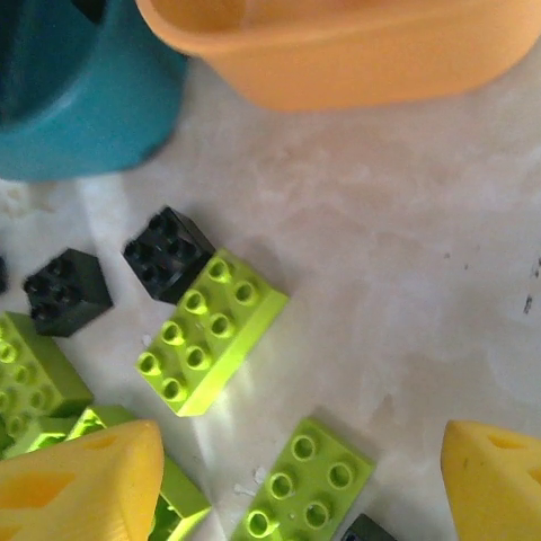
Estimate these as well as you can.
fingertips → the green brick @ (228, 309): 9 cm
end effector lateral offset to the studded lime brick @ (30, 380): left 12 cm
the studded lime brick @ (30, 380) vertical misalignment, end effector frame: down 6 cm
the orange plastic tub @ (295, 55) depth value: 15 cm
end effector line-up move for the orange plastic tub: left 0 cm, then up 7 cm
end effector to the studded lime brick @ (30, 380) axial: 9 cm
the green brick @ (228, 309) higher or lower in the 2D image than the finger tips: higher
